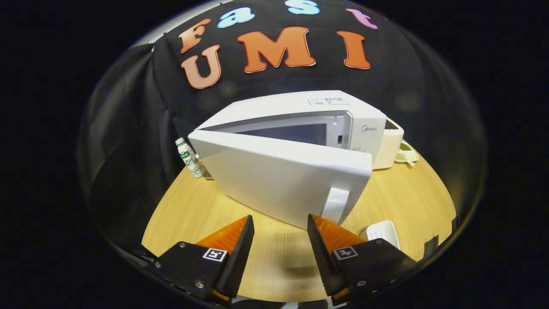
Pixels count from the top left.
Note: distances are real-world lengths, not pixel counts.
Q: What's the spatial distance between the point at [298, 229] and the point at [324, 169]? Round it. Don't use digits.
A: twenty-four centimetres
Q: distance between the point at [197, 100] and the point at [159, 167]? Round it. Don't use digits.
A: fifty-seven centimetres
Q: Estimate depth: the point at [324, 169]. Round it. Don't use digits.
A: thirteen centimetres
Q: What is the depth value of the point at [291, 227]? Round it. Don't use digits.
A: thirty centimetres
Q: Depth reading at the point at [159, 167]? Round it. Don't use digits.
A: seventy-one centimetres
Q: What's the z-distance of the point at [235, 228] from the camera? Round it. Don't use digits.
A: eleven centimetres
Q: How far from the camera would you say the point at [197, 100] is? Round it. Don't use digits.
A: sixty-seven centimetres
